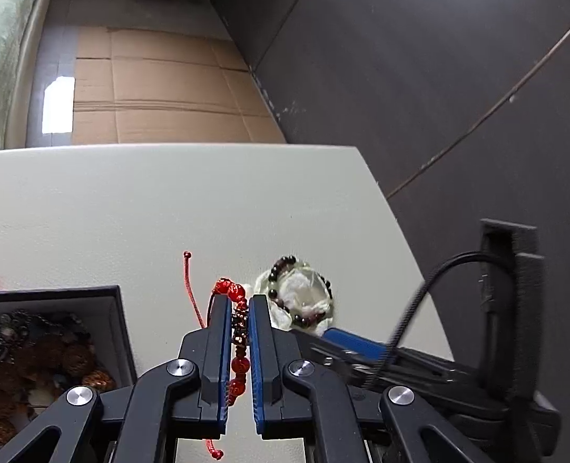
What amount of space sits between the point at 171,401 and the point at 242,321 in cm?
4.6

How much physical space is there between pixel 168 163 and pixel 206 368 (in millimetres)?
227

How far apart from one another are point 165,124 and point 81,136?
247mm

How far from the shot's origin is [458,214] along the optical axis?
647mm

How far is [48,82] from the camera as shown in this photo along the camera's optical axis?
69.4 cm

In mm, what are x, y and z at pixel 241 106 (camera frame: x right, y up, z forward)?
(-143, 432, 1052)

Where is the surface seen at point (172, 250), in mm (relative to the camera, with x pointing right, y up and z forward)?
(-84, -15, 231)

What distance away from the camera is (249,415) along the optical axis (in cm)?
20.3

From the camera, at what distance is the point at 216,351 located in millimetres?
81

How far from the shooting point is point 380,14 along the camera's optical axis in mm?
696

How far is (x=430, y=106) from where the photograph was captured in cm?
65.8

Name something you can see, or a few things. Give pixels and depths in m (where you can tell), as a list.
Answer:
- dark-and-green beaded bracelet (303, 291)
- white table (129, 213): 0.225 m
- open black jewelry box (35, 354): 0.125 m
- red cord bracelet (237, 360)

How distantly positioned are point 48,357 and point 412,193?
2.497ft

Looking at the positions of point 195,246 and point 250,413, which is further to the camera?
point 195,246

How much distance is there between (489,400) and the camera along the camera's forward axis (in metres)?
0.109

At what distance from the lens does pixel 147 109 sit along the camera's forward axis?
2.756 ft

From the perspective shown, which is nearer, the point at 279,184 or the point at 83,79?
the point at 279,184

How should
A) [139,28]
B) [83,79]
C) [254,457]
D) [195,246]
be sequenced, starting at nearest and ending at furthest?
[254,457] < [195,246] < [83,79] < [139,28]
